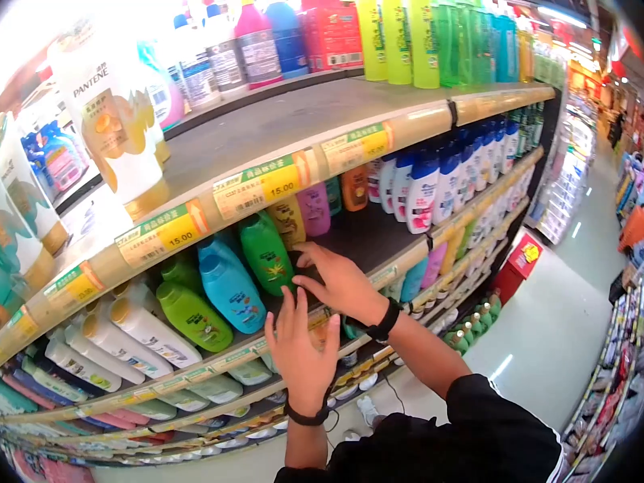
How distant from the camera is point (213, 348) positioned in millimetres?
346

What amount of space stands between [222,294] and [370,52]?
0.478m

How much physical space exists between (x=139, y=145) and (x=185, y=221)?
77 millimetres

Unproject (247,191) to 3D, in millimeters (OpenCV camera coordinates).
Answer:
(-63, -42, 202)

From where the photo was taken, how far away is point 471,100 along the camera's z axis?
282 mm

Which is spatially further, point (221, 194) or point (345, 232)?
point (345, 232)

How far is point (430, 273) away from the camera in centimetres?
65.1

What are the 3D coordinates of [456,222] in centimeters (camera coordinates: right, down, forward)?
(30.4, -4.0, 49.8)

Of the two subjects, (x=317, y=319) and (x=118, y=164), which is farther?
(x=317, y=319)

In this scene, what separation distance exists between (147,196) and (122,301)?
0.530 ft

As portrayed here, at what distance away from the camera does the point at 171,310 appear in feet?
0.870

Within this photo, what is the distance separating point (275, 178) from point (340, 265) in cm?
18.2

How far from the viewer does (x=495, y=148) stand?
0.475 meters

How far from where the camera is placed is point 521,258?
1.280 meters

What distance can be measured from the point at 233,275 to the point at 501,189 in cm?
72.5

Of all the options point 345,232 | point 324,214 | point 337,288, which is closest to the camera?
point 337,288

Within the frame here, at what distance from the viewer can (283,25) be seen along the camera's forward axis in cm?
39.6

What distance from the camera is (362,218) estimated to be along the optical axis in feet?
1.918

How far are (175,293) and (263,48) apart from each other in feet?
1.581

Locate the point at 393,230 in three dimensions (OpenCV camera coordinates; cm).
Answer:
(17.5, -2.7, 58.8)

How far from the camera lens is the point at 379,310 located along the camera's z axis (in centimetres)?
34.4

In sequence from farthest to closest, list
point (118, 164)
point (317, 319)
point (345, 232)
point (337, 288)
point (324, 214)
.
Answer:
point (345, 232)
point (324, 214)
point (317, 319)
point (337, 288)
point (118, 164)
